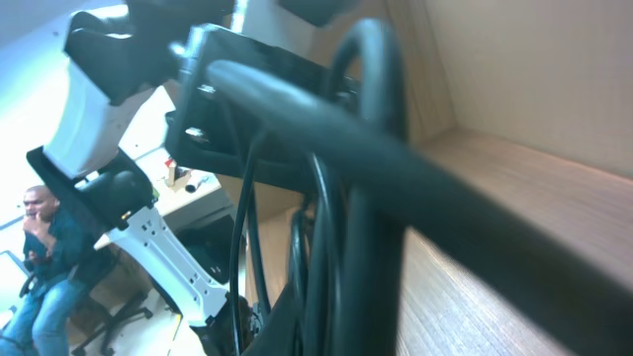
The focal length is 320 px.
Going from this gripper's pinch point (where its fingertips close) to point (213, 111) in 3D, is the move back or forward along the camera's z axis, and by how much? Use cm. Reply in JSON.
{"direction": "forward", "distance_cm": 5.5}

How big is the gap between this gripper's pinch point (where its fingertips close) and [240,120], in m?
0.097

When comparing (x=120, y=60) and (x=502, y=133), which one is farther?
(x=502, y=133)

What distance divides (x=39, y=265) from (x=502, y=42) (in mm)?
2982

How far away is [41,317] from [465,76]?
2.764 m

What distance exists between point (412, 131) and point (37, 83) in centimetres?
252.6

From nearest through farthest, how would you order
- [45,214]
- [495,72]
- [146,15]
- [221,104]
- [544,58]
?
[221,104], [146,15], [544,58], [495,72], [45,214]

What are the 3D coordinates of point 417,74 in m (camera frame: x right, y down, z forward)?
(0.328, -0.321, 1.000)

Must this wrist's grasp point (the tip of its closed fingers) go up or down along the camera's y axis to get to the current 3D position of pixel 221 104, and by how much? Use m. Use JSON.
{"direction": "up", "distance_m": 0.069}

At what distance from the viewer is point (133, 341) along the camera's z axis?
7.205ft

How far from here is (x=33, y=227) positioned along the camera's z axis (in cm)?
223.5

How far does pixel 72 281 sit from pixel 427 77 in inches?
102.75

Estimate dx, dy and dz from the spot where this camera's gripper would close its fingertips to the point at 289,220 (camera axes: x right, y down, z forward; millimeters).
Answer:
(-74, 99, 913)

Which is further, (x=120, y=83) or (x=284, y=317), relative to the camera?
(x=120, y=83)

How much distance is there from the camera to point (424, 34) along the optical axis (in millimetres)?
955

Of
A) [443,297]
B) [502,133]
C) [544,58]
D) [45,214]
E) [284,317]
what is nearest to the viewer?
[284,317]

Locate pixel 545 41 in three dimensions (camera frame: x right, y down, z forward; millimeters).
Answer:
(452, -266, 618)

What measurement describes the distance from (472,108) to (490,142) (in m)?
0.124

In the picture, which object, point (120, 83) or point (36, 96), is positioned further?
point (36, 96)

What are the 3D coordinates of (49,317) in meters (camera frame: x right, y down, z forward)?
(-1.712, 0.915, 2.067)

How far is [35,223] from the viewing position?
2.223 meters

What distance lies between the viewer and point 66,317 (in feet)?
7.016

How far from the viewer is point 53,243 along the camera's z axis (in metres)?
2.242

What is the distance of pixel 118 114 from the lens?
1.018 feet

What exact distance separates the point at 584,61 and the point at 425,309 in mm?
521

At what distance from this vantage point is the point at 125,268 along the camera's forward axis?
2492mm

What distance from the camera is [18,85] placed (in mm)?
2164
